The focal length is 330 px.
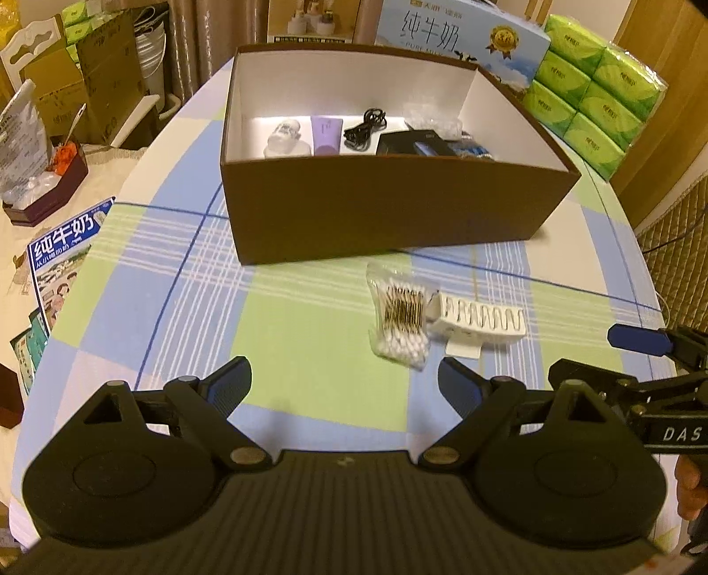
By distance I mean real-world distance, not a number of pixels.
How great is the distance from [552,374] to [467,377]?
94 millimetres

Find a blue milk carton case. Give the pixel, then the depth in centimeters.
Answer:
(460, 40), 39.9 centimeters

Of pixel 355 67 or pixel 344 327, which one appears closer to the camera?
pixel 344 327

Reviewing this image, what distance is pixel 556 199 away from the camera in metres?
0.299

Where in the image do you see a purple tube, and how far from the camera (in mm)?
(326, 134), 369 mm

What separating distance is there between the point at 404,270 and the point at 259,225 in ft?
0.484

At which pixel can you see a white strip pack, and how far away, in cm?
(479, 319), 25.5 cm

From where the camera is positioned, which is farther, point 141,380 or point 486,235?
point 486,235

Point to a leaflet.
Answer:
[58,261]

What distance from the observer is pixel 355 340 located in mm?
276

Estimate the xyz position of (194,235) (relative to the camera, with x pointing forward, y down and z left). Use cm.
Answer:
(30.7, -4.7, 15.4)

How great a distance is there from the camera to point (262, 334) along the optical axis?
10.48 inches

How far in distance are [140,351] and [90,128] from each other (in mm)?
951

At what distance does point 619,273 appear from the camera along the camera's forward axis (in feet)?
1.225

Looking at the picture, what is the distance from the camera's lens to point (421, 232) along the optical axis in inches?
12.19

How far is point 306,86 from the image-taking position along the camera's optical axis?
0.382 metres

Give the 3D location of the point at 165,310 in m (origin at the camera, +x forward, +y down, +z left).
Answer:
(0.261, 0.026, 0.160)

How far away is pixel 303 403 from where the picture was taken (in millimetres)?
241

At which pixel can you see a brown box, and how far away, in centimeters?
(390, 212), 27.2 centimeters

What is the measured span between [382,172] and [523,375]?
0.229 m

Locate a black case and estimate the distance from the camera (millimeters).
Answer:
[413, 144], 352 millimeters

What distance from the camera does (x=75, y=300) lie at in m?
0.246

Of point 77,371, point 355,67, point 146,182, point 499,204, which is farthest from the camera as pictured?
point 355,67
